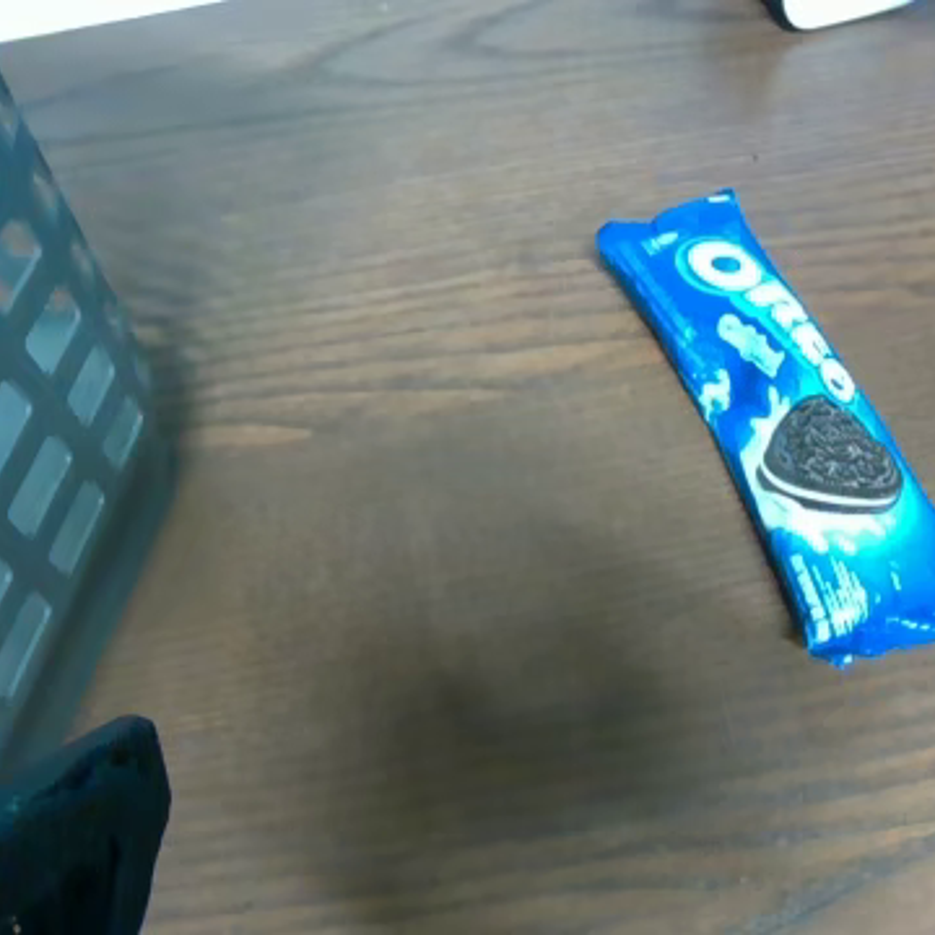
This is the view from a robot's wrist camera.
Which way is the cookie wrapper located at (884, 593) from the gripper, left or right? right
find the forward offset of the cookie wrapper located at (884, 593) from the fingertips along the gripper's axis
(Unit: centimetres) 13.1
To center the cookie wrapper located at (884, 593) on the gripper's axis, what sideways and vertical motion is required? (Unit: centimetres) 9.4 to the right / 6.6 down
